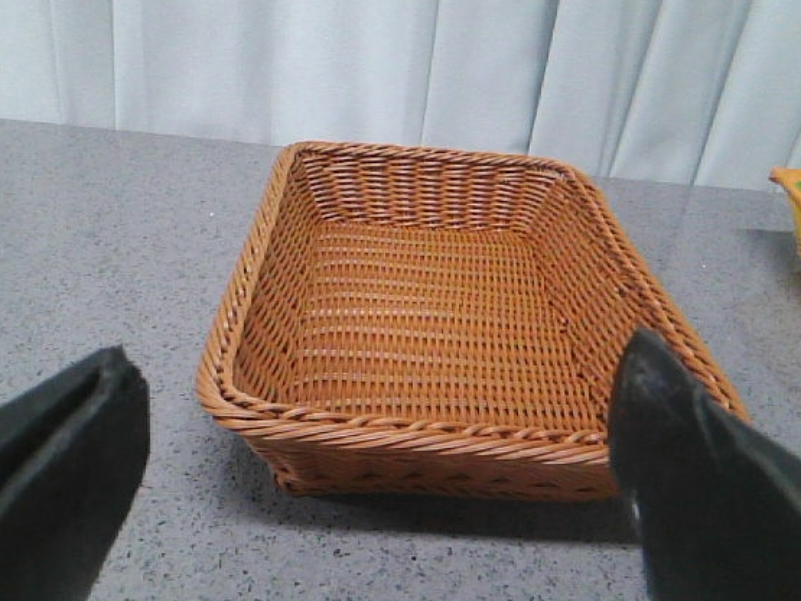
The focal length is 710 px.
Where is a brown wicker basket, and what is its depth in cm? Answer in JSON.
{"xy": [430, 311], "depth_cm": 47.0}
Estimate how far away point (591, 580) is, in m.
0.31
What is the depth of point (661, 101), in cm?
74.2
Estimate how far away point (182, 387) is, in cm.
38.8
